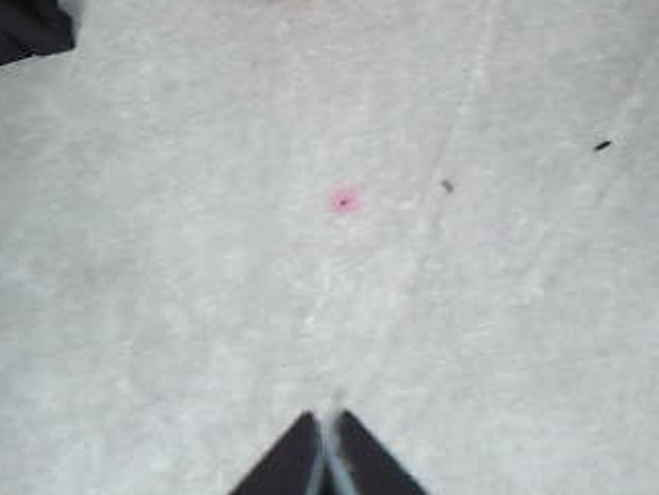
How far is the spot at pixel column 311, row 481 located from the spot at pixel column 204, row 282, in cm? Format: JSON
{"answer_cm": 23.5}
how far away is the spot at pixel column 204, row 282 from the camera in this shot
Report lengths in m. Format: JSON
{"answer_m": 0.335}
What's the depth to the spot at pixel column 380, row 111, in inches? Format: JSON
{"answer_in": 12.8}
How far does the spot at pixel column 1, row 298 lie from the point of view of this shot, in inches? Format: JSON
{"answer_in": 14.1}
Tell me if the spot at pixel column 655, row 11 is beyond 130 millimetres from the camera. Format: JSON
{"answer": true}
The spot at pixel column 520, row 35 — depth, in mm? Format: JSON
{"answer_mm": 315}
